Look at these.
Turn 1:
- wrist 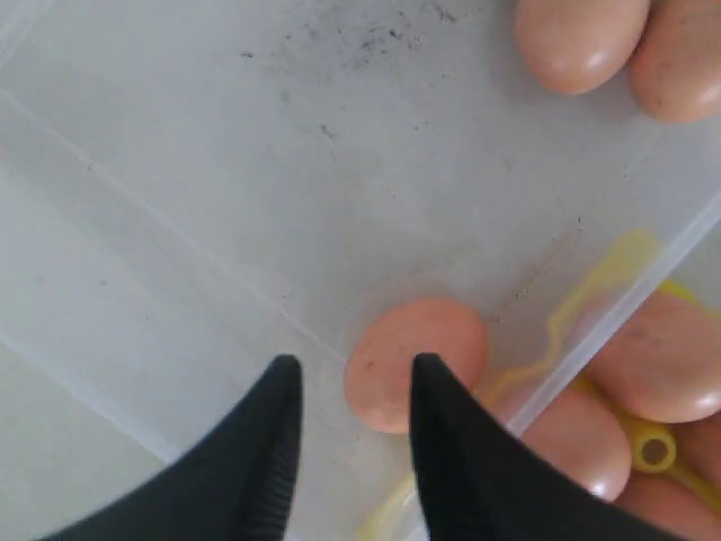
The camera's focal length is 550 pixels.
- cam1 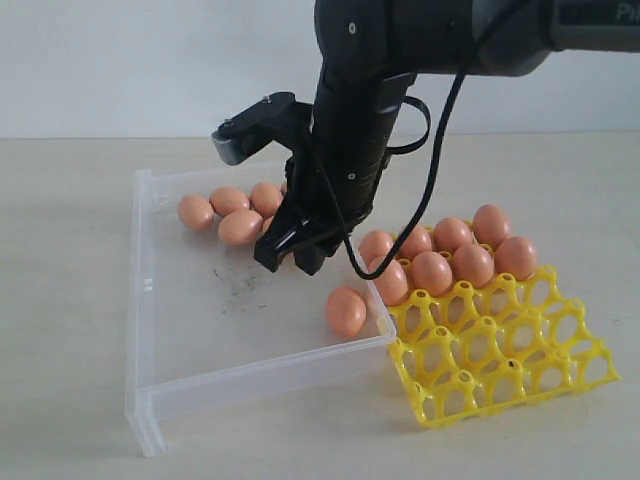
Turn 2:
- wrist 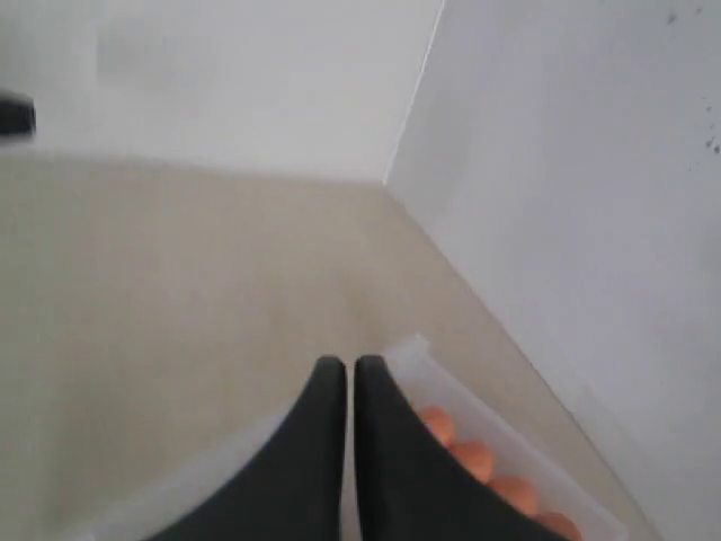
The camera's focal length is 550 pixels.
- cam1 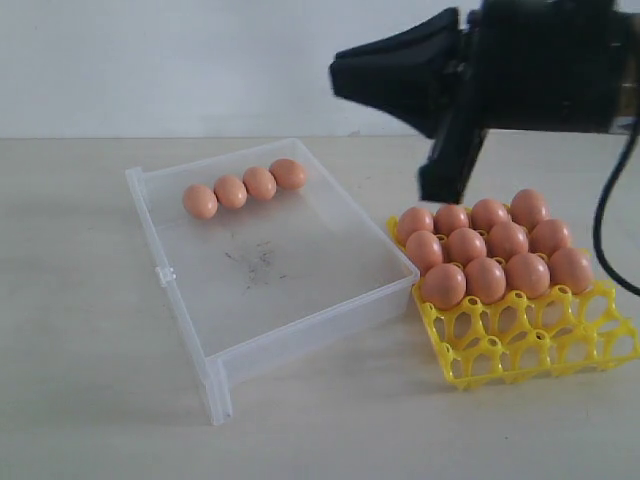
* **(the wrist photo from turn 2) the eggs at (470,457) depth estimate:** 468 mm.
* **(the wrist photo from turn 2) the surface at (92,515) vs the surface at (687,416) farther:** The surface at (687,416).
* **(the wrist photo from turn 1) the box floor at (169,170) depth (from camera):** 225 mm.
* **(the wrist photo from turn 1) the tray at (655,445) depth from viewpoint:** 191 mm.
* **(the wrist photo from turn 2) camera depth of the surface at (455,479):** 74 mm.
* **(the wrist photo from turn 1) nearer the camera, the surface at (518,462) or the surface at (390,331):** The surface at (518,462).
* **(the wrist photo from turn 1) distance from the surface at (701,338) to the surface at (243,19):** 197 mm.
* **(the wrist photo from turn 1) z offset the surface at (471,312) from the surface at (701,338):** 45 mm.
